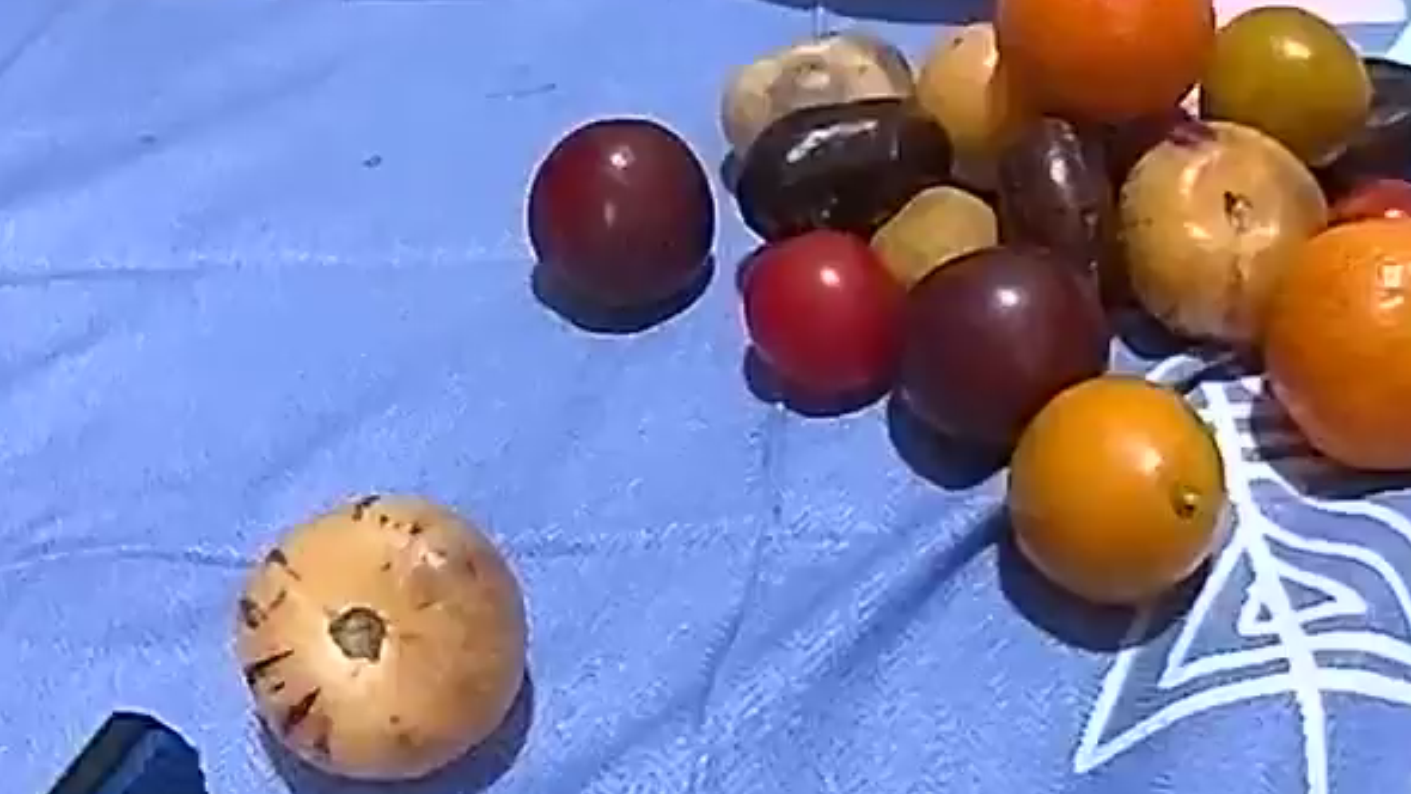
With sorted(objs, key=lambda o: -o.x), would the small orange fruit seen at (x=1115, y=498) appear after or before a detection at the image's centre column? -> before
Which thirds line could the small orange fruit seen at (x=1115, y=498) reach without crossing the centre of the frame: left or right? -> right
